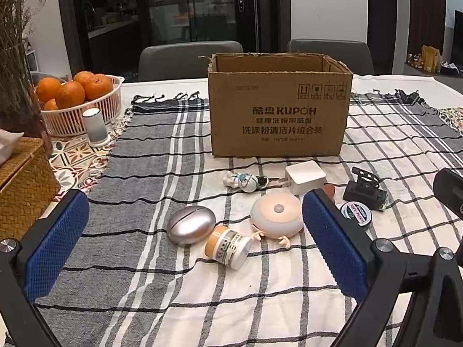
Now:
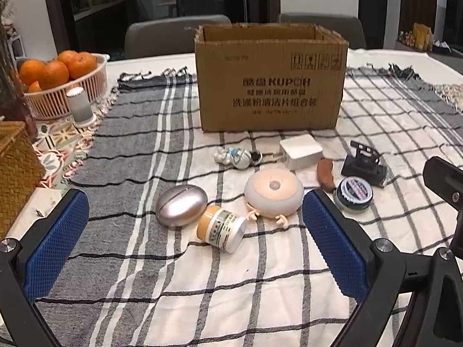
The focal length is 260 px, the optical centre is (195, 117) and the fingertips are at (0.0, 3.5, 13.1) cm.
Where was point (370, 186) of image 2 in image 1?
[369, 211]
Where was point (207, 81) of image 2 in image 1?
[219, 109]
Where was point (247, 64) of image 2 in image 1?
[257, 93]
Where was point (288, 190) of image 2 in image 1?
[292, 213]
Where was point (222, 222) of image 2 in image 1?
[228, 241]
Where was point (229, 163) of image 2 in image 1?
[237, 187]
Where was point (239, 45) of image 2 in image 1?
[250, 75]
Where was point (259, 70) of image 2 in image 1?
[268, 99]
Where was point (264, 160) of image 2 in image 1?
[271, 184]
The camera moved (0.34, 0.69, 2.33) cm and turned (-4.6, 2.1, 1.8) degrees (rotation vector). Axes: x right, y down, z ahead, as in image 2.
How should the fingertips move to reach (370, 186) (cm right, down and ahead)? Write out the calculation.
Same point in image 1: (369, 211)
Lens distortion: too large to triangulate
Depth ≈ 26.4 cm
Right of the camera ≈ 22.0 cm
Down from the camera ≈ 8.7 cm
Offset = (right, down, depth) - fingertips = (22.0, 8.7, 26.4) - (0.0, 3.5, 13.1) = (22.0, 5.2, 13.3) cm
Between the fingers? no
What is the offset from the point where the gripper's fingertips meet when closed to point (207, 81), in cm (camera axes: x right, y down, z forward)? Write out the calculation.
Same point in image 1: (219, 109)
Lens distortion: small
With the camera's turn undone = (219, 109) rotated by (4.6, -2.1, -1.8) degrees = (209, 87)
Shift in y = 87 - 81 = 6 px, too small to triangulate
Depth ≈ 38.1 cm
Right of the camera = (x - centre x) × depth / focal length = (207 - 195) × 38.1 / 260 = 1.8 cm
Down from the camera = (y - centre y) × depth / focal length = (81 - 117) × 38.1 / 260 = -5.3 cm
Offset = (right, down, depth) - fingertips = (1.8, -5.3, 38.1) - (0.0, 3.5, 13.1) = (1.8, -8.8, 25.0) cm
Between the fingers? no
